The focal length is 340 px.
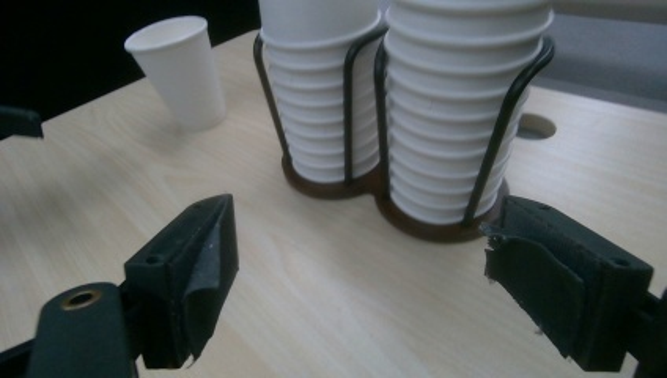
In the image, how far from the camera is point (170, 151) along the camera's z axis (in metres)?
0.396

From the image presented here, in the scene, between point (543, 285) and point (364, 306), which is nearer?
point (543, 285)

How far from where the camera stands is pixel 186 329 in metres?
0.066

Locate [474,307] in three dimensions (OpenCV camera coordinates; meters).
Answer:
(0.090, 0.076, 0.216)

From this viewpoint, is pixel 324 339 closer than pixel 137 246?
Yes

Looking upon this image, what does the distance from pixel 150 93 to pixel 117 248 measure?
31.2 cm

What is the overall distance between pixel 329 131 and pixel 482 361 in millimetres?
181

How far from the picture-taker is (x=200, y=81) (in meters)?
0.377

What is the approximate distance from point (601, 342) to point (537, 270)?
17 millimetres

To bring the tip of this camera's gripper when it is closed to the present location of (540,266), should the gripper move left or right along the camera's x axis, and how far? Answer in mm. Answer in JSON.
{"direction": "right", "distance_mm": 38}

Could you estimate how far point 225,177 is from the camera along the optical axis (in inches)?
13.70

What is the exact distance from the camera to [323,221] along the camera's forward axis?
28.6 cm

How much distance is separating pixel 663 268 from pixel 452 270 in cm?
13.0

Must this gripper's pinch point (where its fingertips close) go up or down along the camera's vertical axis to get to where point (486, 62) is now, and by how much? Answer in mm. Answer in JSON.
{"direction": "up", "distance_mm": 69}

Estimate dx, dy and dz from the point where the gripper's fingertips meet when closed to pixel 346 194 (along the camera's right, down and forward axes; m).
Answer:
(0.003, -0.002, 0.186)

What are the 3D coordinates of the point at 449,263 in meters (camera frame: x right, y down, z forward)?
(0.082, 0.053, 0.241)

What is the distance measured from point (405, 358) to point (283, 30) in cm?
21.5

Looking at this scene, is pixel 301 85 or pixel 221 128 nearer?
pixel 301 85

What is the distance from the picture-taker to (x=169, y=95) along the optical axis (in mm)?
381

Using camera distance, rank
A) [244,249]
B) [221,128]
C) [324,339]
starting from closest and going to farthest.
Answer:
[324,339] → [244,249] → [221,128]

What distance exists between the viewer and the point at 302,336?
218 mm

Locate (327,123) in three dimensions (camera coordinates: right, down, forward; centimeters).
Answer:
(-0.4, -4.9, 25.7)

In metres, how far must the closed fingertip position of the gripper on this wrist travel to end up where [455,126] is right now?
0.112

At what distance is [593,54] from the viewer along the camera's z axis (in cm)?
162.9

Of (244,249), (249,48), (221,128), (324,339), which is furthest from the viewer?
(249,48)

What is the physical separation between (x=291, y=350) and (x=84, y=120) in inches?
18.51

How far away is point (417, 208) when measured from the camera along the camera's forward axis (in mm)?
252
